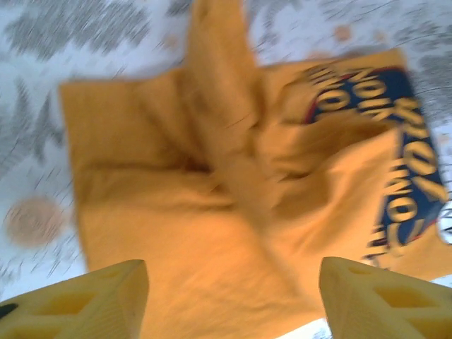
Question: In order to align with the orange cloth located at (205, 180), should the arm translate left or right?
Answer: I'm going with left.

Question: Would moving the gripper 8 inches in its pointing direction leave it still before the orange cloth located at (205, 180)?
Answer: No.

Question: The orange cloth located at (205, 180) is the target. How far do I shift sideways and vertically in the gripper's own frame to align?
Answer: Go 0.8 inches to the left and 1.3 inches down.

